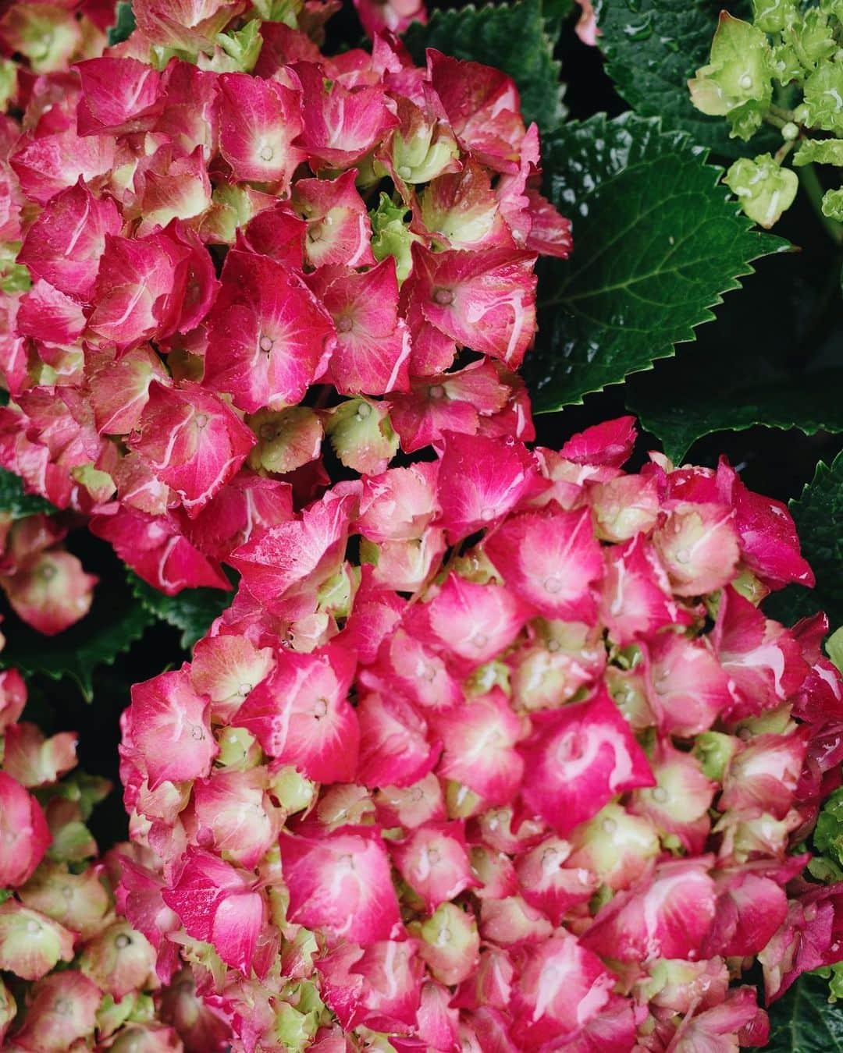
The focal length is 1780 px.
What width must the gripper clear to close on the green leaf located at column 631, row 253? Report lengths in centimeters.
7.3 cm.

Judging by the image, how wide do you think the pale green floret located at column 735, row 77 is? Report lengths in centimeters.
1.9 cm.

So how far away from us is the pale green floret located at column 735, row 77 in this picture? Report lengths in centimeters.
41.6 cm.

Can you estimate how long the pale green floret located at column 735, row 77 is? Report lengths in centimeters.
2.7 cm.

